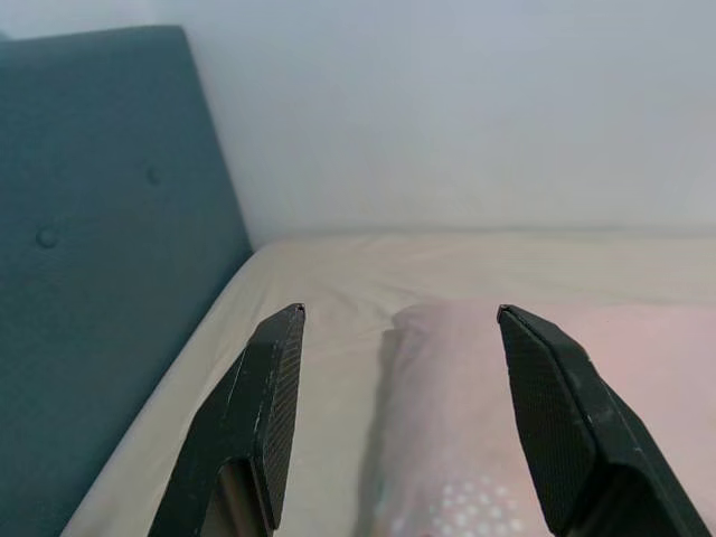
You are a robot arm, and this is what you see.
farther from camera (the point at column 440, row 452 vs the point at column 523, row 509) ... the point at column 440, row 452
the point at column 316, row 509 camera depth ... 49.1 centimeters
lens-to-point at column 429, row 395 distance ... 42.4 centimeters
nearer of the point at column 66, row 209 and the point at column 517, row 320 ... the point at column 517, row 320
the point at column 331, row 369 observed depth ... 66.6 centimeters
